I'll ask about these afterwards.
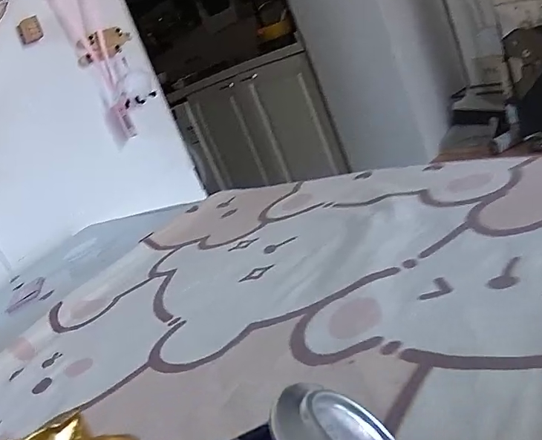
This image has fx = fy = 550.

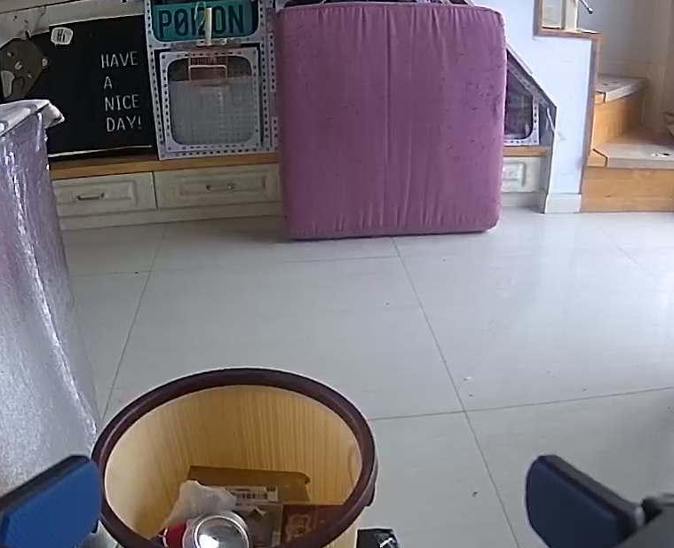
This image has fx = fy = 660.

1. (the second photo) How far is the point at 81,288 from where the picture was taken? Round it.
about 6 feet
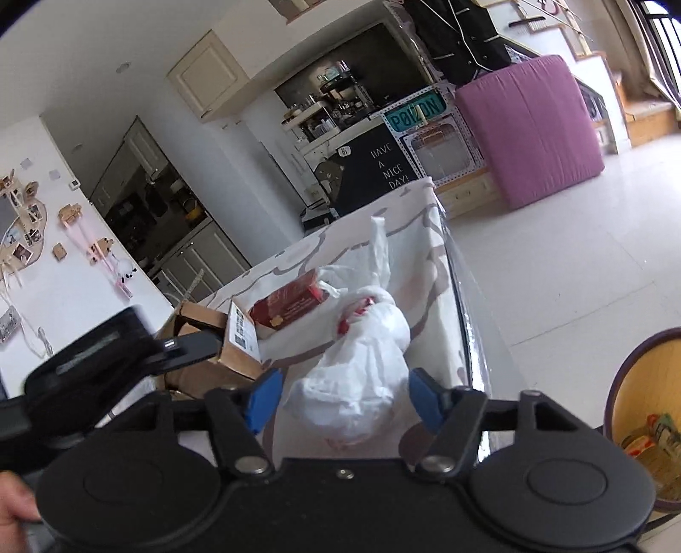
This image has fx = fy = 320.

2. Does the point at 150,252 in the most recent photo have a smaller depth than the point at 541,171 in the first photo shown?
nope
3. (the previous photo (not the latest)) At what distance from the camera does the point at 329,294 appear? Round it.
about 6 feet
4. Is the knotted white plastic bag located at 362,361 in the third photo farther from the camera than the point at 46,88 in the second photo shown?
nope
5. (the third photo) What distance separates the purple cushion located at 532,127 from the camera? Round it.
about 4 feet
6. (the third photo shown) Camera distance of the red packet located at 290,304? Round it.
about 1 foot
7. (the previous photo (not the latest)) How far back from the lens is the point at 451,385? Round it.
about 5 feet
